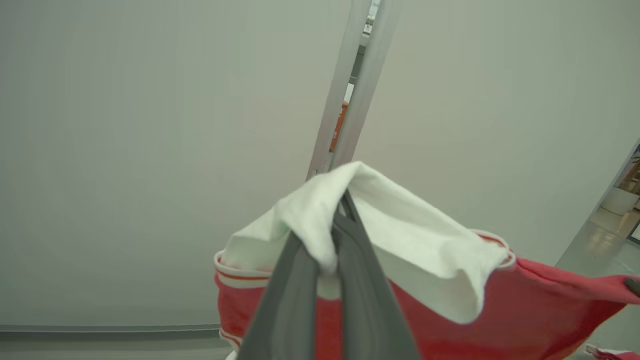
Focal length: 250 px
**Is the point at x=324, y=156 at a shallower depth than the point at x=584, y=95? Answer yes or no.**
Yes

**Is the point at x=450, y=69 at a shallower depth than the point at x=217, y=73? Answer yes or no.**
No

**how far away is the point at x=438, y=167 from the camera in this shot
Use centimeters.**
53.2 centimeters

**Give an estimate of the distance between the point at x=324, y=156 and the point at x=438, y=167. Use centimeters.**
26.0 centimeters

**How far is the point at x=529, y=93 from the point at x=386, y=128? Use centimeters.**
33.9 centimeters

